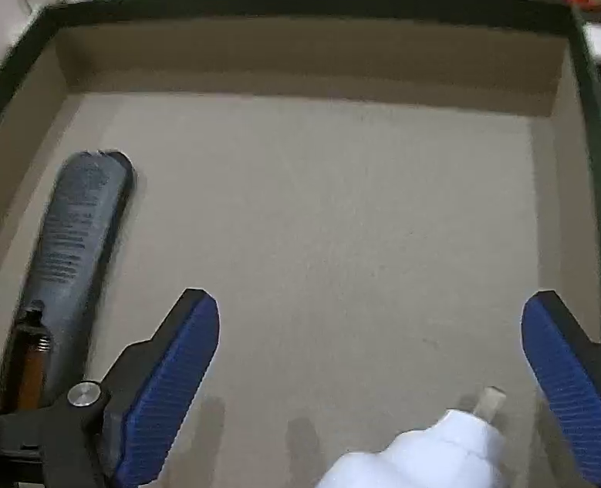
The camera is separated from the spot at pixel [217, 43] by 22.1cm.
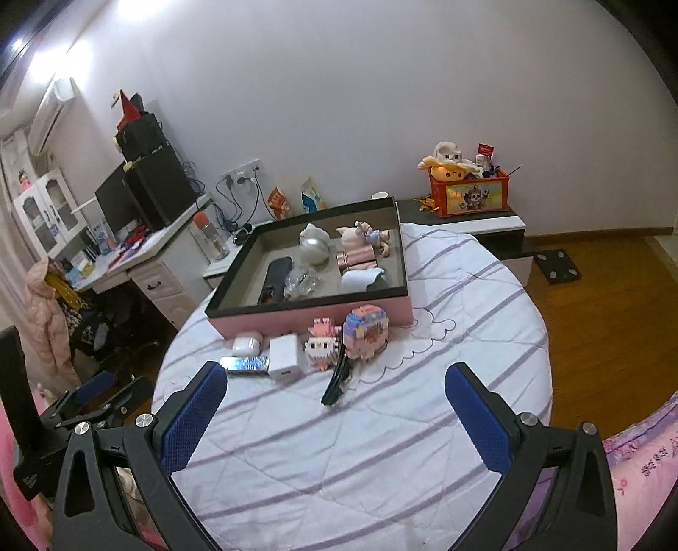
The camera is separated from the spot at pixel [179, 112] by 94.6cm.
